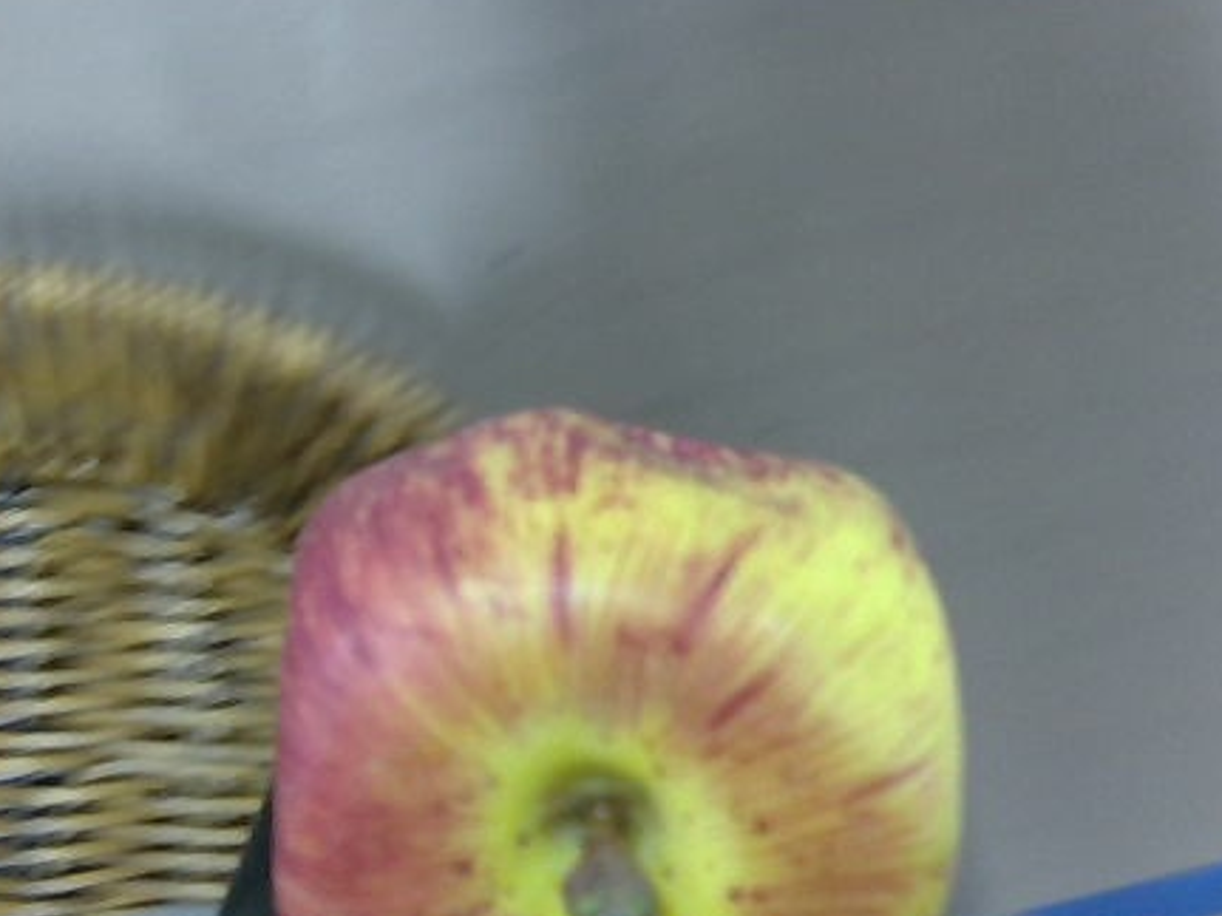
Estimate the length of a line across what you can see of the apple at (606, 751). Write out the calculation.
Real span ≈ 5.7 cm
Endpoints: (279, 751), (959, 751)
Span in pixels = 959 - 279 = 680 px
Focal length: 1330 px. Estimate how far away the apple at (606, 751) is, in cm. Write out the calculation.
Depth = focal length × real span / span in pixels = 1330 × 5.7 / 680 = 11.1 cm
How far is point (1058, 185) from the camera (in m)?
0.238
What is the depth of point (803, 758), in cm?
10.4
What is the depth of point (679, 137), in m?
0.238
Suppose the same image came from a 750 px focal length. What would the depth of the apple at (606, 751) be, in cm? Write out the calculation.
Depth = focal length × real span / span in pixels = 750 × 5.7 / 680 = 6.3 cm
